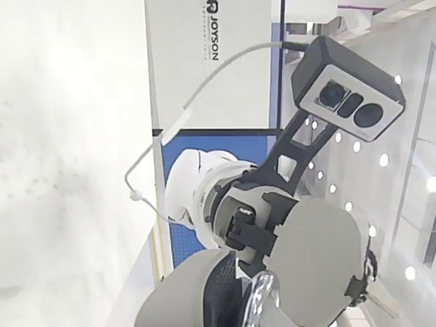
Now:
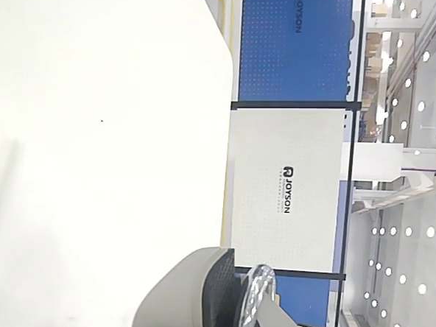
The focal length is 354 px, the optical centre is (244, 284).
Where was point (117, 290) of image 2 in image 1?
[49, 87]
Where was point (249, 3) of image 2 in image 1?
out of view
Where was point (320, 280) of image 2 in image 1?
[257, 137]
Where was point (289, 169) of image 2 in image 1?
[213, 3]
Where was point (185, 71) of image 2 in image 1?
out of view
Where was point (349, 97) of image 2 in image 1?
out of view
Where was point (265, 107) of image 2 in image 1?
out of view
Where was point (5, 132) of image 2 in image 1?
out of view
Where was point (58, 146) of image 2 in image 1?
out of view
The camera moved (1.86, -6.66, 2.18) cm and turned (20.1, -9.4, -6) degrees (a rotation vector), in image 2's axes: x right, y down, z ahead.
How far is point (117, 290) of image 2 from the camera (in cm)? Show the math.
Same point in image 1: (49, 87)
Lens distortion: too large to triangulate
Depth by eye ≈ 30.6 cm
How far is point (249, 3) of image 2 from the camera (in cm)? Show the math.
Same point in image 1: out of view, so can't triangulate
Depth by eye ≈ 263.7 cm
